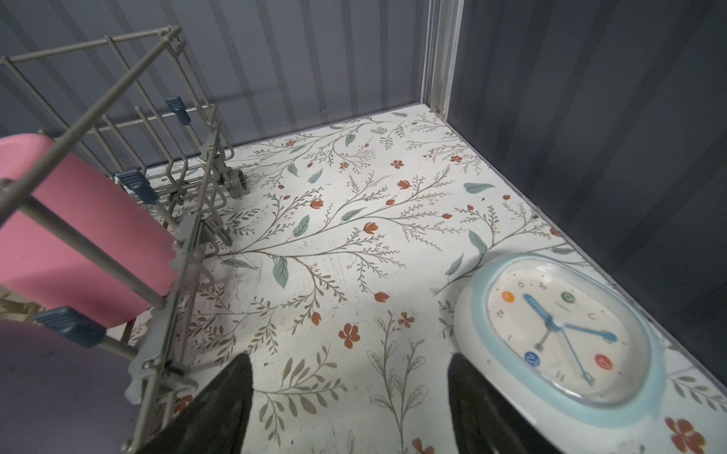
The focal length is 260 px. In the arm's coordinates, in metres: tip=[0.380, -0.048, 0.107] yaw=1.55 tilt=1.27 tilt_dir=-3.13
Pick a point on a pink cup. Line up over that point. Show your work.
Pink cup: at (79, 281)
Where the gripper would land: (363, 422)
Gap right in the image ≈ -0.153 m
Gap up in the image ≈ 0.050 m
Image right, in the arm's axes = (cos(yaw), sin(yaw)) = (cos(1.55), sin(1.55)) = (0.021, 1.000)
Image up, in the arm's axes = (-sin(yaw), cos(yaw)) = (-1.000, 0.021)
Move = gap right × image right + gap up × image up = -0.153 × (0.021, 1.000) + 0.050 × (-1.000, 0.021) = (-0.053, -0.152) m
Goal = tip + move = (0.380, -0.048) + (-0.053, -0.152) = (0.327, -0.200) m
Distance to move = √((-0.053)² + (-0.152)²) = 0.161 m
Lined up before the move (within 0.02 m)? 0.161 ≥ 0.02, so no
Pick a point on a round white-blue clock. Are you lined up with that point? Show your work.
Round white-blue clock: at (554, 338)
Where the gripper would land: (363, 422)
Gap right in the image ≈ 0.119 m
Gap up in the image ≈ 0.030 m
Image right, in the arm's axes = (cos(yaw), sin(yaw)) = (cos(1.55), sin(1.55)) = (0.021, 1.000)
Image up, in the arm's axes = (-sin(yaw), cos(yaw)) = (-1.000, 0.021)
Move = gap right × image right + gap up × image up = 0.119 × (0.021, 1.000) + 0.030 × (-1.000, 0.021) = (-0.028, 0.120) m
Goal = tip + move = (0.380, -0.048) + (-0.028, 0.120) = (0.352, 0.072) m
Distance to move = √((-0.028)² + 0.120²) = 0.123 m
Lined up (within 0.02 m)? 0.123 ≥ 0.02, so no
